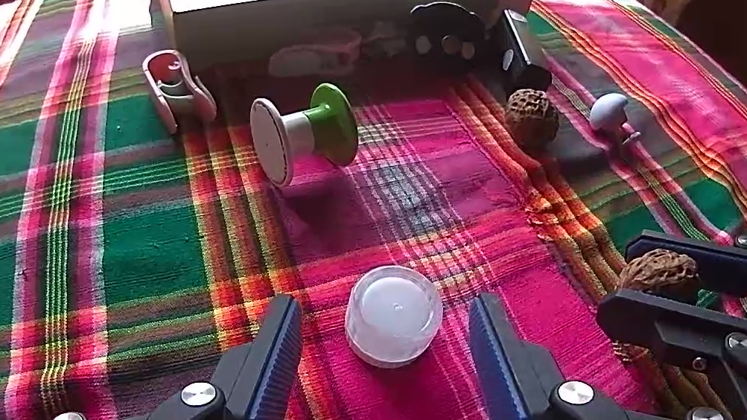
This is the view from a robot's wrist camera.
Which direction, left or right, in the image should the walnut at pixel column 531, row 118 be carried to place it onto the white cap at pixel column 394, row 307?
left
In a y-up frame laid over the photo, is the y component of the offset vector from the white cap at pixel column 394, row 307 toward the walnut positive or negative?
positive
Listing the walnut and the white cap at pixel column 394, row 307 by position from left to right, someone accidentally reversed the order. Which ended up first, the walnut or the white cap at pixel column 394, row 307?
the walnut
